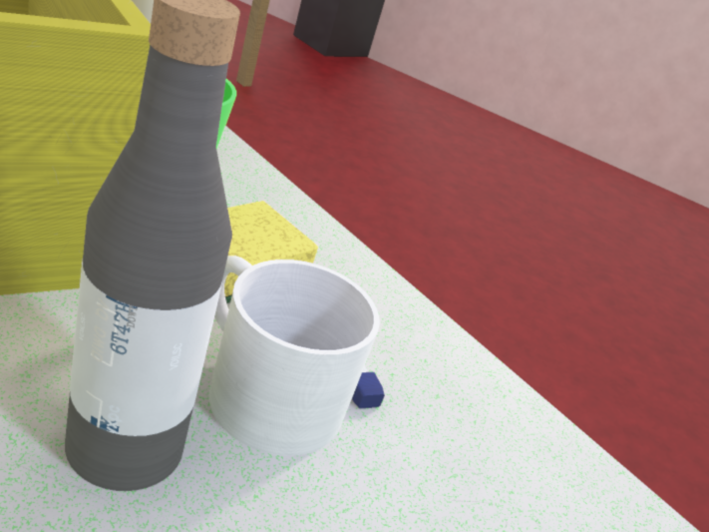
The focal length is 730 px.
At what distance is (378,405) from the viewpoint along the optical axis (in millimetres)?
454

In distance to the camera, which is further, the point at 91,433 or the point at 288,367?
the point at 288,367

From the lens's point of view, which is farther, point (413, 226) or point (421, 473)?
point (413, 226)

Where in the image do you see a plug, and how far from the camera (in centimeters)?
(368, 390), 44.7 centimeters

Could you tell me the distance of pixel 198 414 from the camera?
16.08 inches

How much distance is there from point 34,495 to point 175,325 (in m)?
0.12

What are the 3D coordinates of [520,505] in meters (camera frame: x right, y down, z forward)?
(0.096, 0.139, 0.422)

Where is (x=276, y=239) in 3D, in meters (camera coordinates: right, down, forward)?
(-0.056, -0.020, 0.527)

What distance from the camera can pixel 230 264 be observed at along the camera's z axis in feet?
1.40

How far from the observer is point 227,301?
1.629ft

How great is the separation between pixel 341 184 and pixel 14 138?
2.13 m

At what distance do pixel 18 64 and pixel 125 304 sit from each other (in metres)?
0.16

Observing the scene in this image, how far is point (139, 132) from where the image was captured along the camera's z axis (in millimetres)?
273

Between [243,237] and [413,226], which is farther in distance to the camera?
[413,226]

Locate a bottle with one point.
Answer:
(155,257)

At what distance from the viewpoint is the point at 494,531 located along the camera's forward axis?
40.1 cm

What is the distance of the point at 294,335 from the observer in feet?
1.49

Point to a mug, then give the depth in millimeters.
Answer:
(281, 376), 370 millimeters

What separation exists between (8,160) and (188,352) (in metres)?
0.17

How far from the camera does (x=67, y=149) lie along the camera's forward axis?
40.7cm
